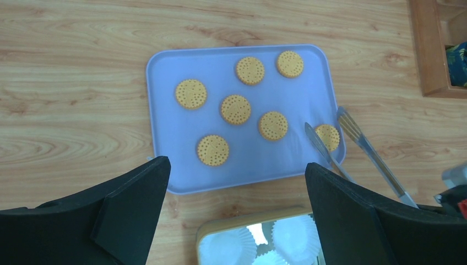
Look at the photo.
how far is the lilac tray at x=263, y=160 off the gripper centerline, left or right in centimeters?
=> right by 3.9cm
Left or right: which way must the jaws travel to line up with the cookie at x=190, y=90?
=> left
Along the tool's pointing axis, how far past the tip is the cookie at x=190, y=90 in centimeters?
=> 20.7cm
